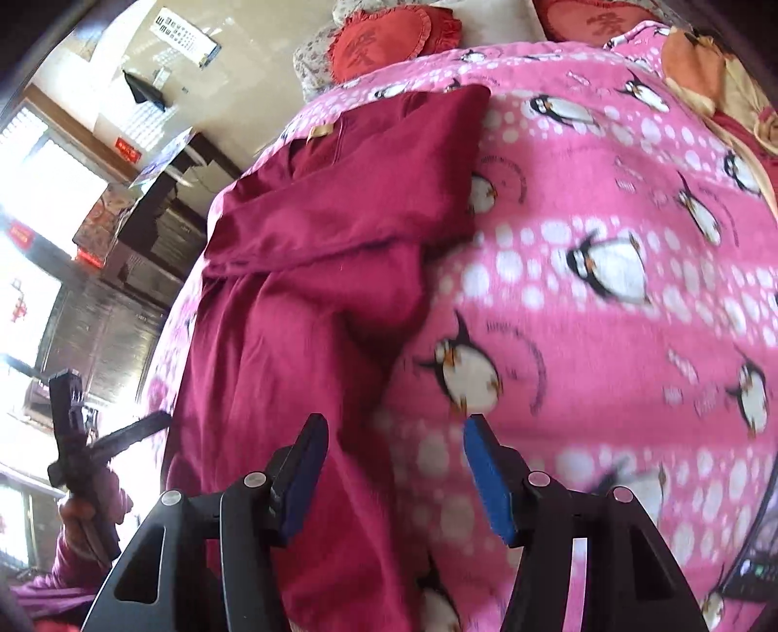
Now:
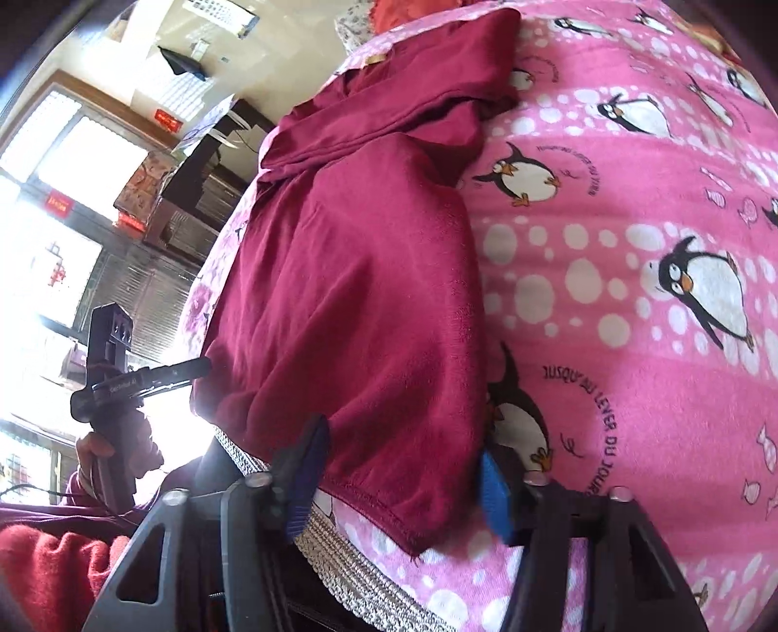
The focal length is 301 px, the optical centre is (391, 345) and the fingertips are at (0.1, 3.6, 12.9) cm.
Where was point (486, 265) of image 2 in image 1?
[416, 481]
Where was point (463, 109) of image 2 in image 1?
[408, 252]
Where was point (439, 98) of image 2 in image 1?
[383, 232]
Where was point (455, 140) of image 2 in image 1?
[398, 299]
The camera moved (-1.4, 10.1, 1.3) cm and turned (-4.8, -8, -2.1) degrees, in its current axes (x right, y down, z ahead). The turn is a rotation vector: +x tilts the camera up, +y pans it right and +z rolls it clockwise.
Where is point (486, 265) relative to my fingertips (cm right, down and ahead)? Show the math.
In image 1: (416, 481)
Lens distortion: too large to triangulate
Estimated depth ~ 14.2 cm
Right of the camera ~ 4.8 cm
Down from the camera ~ -4.0 cm
Offset = (right, down, depth) - fingertips = (4.8, -4.0, 14.2) - (0.1, 3.6, 12.9) = (4.7, -7.6, 1.3) cm
Is that point where the fingertips would close? no
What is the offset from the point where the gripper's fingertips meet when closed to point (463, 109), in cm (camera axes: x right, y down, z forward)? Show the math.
In image 1: (408, 252)
Lens distortion: too large to triangulate
Estimated depth ~ 17.0 cm
Right of the camera ~ 5.4 cm
Down from the camera ~ -17.8 cm
Offset = (right, down, depth) - fingertips = (5.4, -17.8, 17.0) - (0.1, 3.6, 12.9) = (5.3, -21.4, 4.1) cm
Is that point where the fingertips would close? no
